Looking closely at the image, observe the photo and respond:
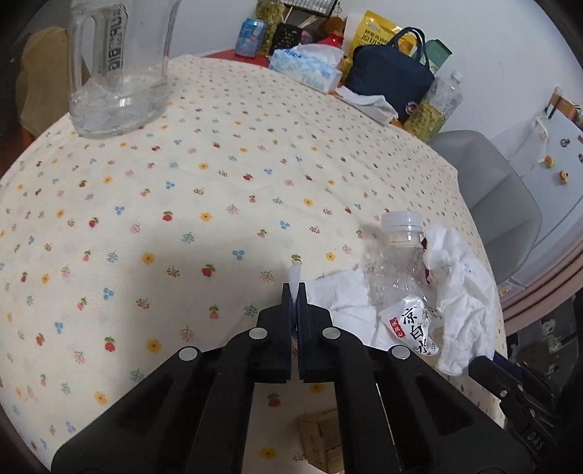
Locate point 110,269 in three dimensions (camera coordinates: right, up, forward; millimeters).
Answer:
(-104, -21, 96)

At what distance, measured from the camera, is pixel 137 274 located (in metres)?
0.103

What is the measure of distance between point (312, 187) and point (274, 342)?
0.475 ft

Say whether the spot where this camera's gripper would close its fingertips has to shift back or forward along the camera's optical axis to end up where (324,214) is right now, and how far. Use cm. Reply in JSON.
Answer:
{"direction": "forward", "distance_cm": 4.8}

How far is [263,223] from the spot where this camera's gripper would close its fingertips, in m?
0.051

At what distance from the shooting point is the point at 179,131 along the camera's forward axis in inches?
7.08

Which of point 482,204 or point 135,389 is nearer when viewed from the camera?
point 135,389

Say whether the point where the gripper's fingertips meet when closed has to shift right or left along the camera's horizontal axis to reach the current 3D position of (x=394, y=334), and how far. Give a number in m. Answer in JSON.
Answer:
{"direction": "right", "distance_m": 0.064}

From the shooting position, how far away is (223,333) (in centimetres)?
10.4

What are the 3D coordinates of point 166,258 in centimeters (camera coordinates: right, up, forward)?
(-7.2, -1.4, 11.5)

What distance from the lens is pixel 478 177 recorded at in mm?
489

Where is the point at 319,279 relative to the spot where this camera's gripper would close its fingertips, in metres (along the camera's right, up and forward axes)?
(0.018, 0.007, 0.006)

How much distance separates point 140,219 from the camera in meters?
0.121

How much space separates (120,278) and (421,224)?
7.74 inches

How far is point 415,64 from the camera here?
0.393m

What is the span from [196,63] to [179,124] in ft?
0.886

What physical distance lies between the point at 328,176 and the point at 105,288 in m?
0.204

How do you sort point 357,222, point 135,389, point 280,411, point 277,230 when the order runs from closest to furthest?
point 135,389, point 280,411, point 277,230, point 357,222

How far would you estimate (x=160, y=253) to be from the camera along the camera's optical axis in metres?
0.115

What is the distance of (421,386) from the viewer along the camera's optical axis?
0.050m

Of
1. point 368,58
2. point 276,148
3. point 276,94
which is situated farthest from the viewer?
point 368,58

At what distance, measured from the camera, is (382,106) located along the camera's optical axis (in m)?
0.476

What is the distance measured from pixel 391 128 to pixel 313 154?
0.939 ft

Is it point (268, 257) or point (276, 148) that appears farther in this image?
point (276, 148)

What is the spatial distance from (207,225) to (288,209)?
0.062 meters

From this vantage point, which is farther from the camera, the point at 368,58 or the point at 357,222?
the point at 368,58

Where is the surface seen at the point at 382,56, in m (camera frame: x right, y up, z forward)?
(0.230, 0.447, 0.398)
